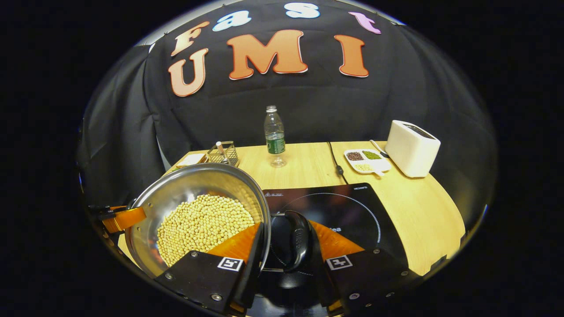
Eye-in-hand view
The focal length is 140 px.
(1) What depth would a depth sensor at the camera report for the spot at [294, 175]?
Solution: About 17.9 inches
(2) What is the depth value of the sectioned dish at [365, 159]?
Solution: About 17.8 inches
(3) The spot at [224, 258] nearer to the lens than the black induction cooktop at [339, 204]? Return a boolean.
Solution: True
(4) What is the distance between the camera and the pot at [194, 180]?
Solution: About 9.9 inches
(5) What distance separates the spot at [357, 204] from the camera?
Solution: About 9.9 inches
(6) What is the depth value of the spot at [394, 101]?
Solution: About 20.4 inches
